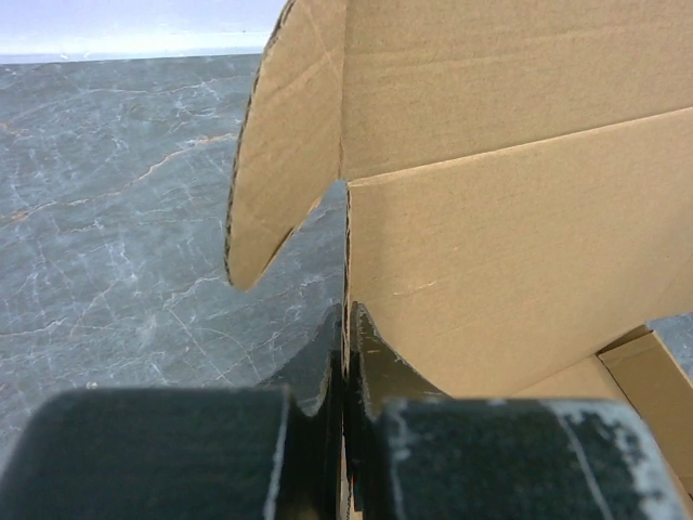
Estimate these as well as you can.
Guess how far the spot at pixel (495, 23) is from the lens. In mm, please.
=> 111 millimeters
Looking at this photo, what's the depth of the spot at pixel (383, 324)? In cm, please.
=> 16.7 centimeters
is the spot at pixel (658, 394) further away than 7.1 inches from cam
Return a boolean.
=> true
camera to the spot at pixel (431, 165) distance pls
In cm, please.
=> 12.9 centimeters
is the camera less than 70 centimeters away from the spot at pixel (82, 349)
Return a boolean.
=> true
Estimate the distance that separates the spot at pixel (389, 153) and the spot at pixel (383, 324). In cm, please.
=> 7.2 centimeters
